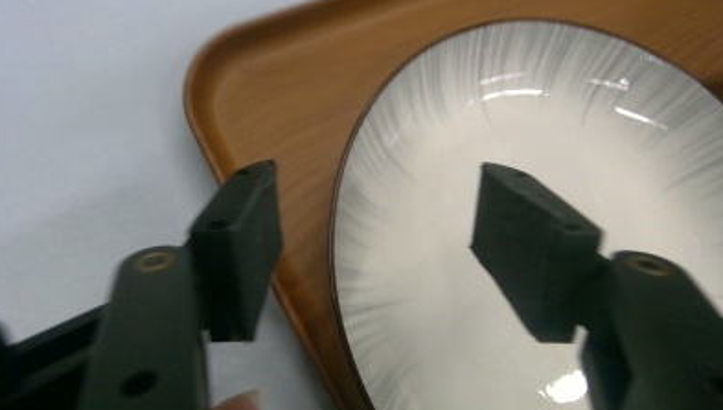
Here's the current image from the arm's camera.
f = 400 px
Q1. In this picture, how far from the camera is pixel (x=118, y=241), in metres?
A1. 0.132 m

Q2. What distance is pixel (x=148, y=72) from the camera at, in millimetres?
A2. 152 mm

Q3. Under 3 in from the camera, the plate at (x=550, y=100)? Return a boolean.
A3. False

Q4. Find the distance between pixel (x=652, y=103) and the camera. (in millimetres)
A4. 170 mm

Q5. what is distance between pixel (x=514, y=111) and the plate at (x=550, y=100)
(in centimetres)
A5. 1.8 cm

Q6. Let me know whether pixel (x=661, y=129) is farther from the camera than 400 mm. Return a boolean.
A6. False

